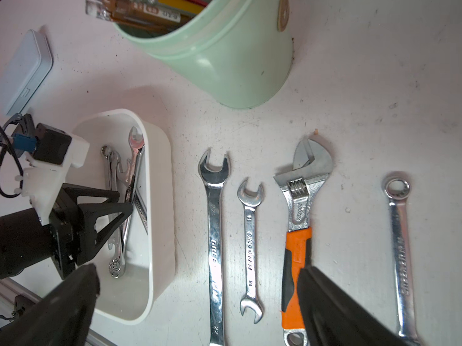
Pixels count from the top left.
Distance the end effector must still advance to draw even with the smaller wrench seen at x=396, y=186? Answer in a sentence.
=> The remaining forward travel before the fingers are even with the smaller wrench seen at x=396, y=186 is 3.8 inches.
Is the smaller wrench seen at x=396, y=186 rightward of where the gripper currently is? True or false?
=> True.
